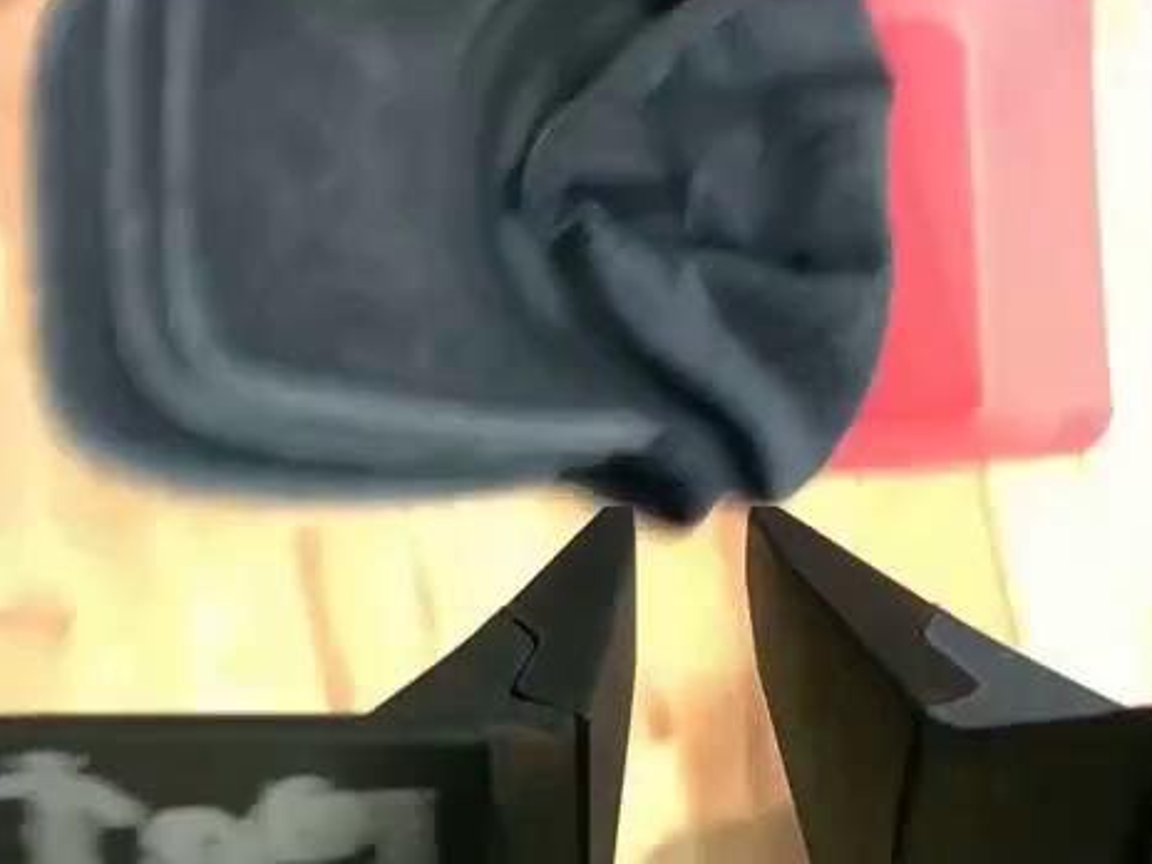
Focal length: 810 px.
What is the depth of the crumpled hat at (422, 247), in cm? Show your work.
Physical size ~ 33.2 cm
Endpoints: (38, 247), (890, 247)
Size in pixels = 890 - 38 = 852 px
Depth = focal length * physical size / size in pixels = 810 * 33.2 / 852 = 31.6 cm
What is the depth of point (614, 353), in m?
0.311
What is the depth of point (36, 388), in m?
0.318
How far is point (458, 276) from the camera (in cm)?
32.0
